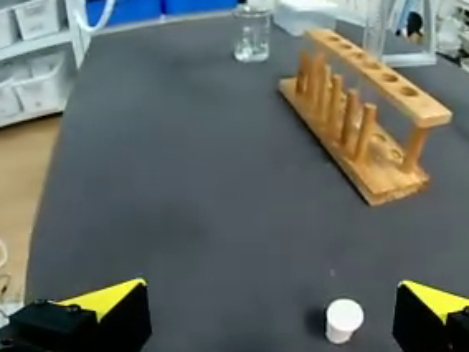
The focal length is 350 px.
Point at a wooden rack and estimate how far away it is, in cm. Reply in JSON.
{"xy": [383, 169], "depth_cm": 31.5}
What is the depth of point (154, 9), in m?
1.668
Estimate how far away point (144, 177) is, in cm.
31.6
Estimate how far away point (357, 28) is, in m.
0.750
